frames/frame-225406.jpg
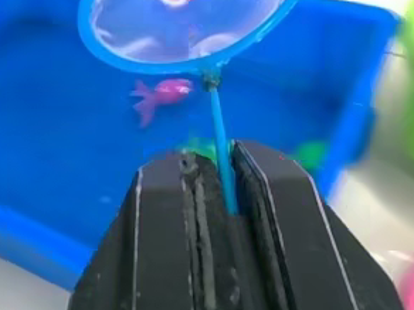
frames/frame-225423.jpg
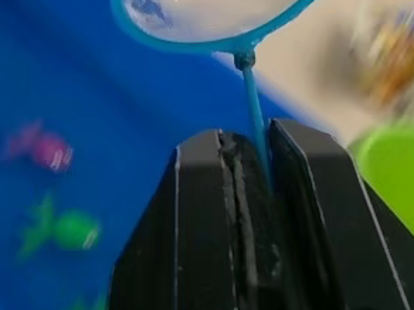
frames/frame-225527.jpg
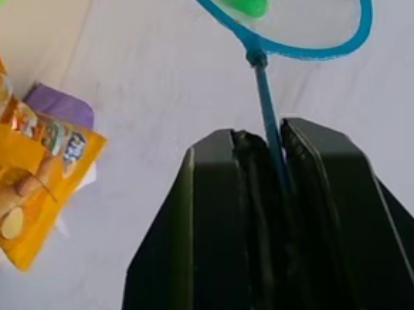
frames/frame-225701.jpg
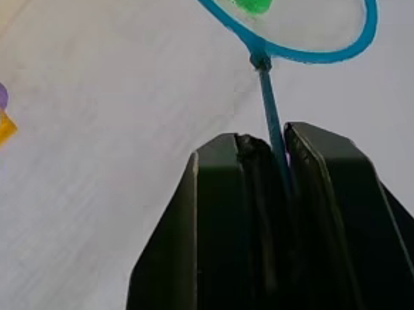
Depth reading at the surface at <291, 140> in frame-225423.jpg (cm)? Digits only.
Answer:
7.9
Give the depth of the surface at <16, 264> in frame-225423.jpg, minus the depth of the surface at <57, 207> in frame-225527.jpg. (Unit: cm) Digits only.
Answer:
-22.6
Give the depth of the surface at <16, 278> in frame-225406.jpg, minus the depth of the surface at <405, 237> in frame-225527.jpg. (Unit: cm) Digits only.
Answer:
21.9
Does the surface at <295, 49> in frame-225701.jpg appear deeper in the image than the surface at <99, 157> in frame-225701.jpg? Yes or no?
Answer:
No
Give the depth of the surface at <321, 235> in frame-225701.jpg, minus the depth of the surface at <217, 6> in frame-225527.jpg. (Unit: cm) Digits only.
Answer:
-10.4
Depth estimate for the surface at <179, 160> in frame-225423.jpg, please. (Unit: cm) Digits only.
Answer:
7.6
